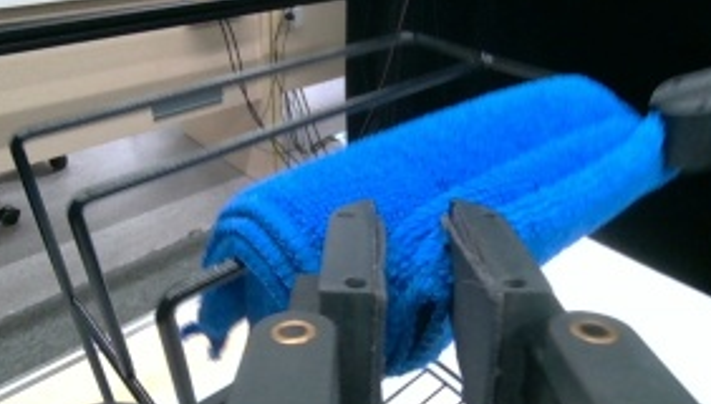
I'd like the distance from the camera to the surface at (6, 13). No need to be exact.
The depth is 111 cm.
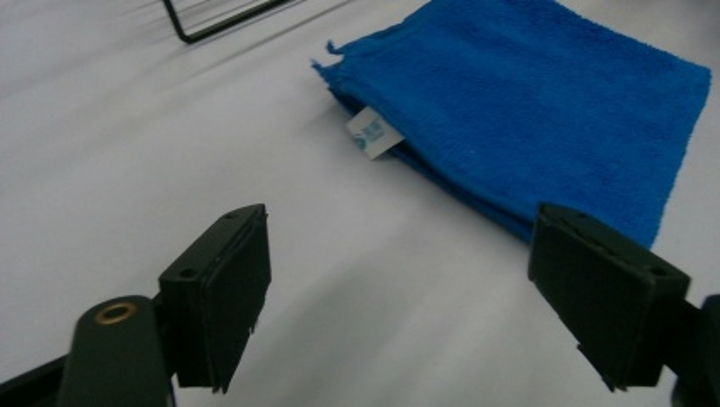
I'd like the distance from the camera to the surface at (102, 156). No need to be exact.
The depth is 17 cm.
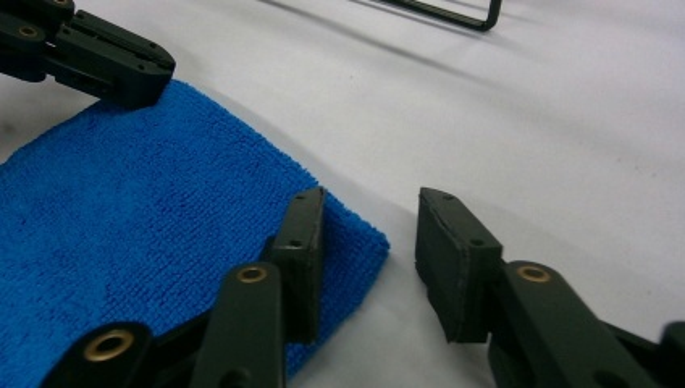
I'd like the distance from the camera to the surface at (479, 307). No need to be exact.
The depth is 7 cm.
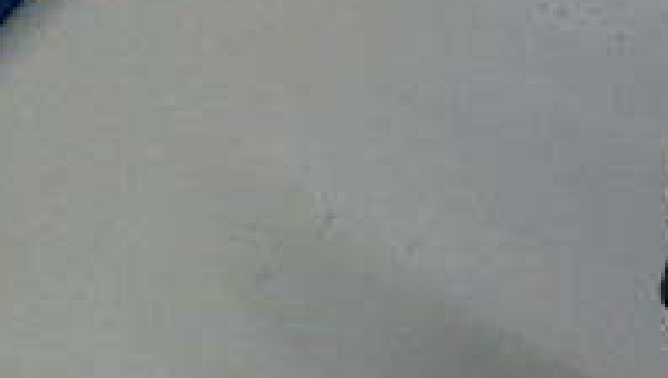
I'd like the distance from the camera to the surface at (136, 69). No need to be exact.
The depth is 20 cm.
